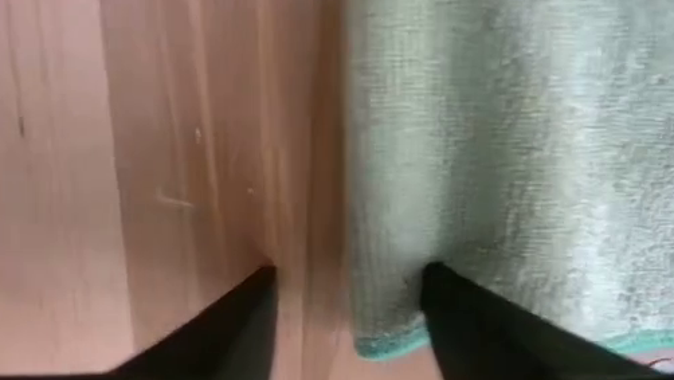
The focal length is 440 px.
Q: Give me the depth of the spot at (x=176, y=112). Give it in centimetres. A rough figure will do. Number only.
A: 10
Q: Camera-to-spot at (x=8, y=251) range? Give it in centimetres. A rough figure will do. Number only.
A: 10
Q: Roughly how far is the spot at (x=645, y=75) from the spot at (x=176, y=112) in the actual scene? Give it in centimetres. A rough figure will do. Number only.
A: 11
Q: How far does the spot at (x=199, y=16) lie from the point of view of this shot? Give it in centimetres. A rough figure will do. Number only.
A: 9
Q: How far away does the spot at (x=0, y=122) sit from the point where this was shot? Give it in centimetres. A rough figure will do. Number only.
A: 9
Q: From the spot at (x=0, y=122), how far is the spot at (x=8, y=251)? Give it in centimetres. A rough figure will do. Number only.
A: 3
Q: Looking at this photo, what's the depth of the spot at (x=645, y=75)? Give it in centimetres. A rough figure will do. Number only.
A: 10
